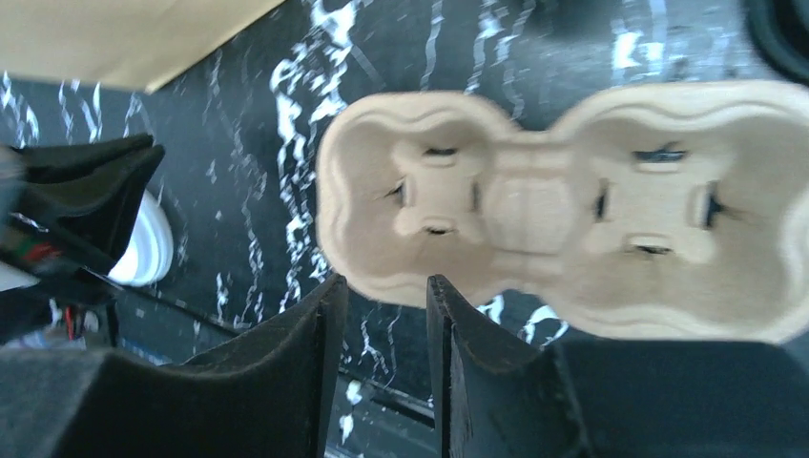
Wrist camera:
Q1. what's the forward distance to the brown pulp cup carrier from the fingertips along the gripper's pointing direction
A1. 5.2 cm.

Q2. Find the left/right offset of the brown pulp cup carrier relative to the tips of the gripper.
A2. 11.7 cm right.

